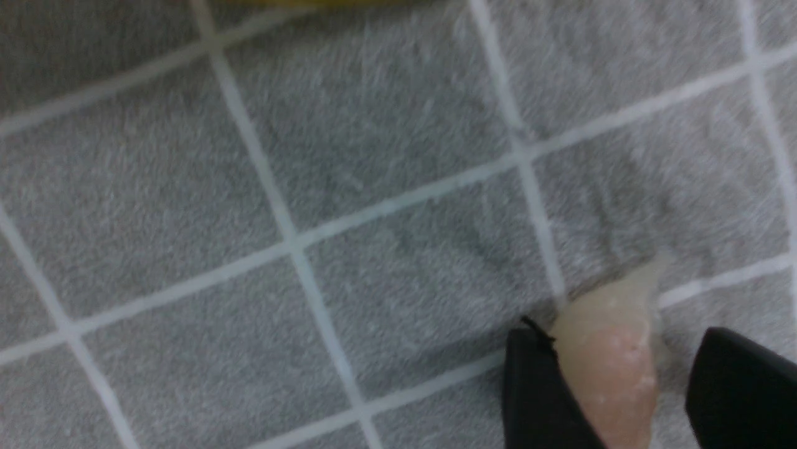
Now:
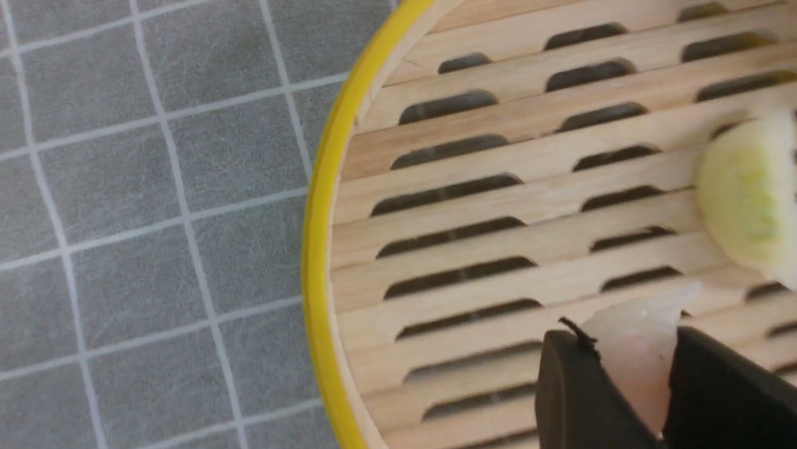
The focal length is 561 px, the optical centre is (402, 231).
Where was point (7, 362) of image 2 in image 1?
out of view
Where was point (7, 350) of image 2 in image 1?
out of view
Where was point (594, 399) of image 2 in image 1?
on the gripper
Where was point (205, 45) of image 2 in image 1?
out of view
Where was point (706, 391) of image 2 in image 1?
on the gripper
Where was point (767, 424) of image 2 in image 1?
on the gripper
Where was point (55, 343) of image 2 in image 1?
out of view
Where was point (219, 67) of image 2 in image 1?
out of view
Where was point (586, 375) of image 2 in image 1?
on the gripper
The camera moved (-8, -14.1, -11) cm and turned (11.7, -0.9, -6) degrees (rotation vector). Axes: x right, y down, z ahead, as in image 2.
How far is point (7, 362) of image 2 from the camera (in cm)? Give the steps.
Match in image 1: out of view, so can't triangulate
Estimated depth ≈ 21.2 cm
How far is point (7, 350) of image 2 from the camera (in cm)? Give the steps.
Match in image 1: out of view, so can't triangulate
Estimated depth ≈ 21.2 cm
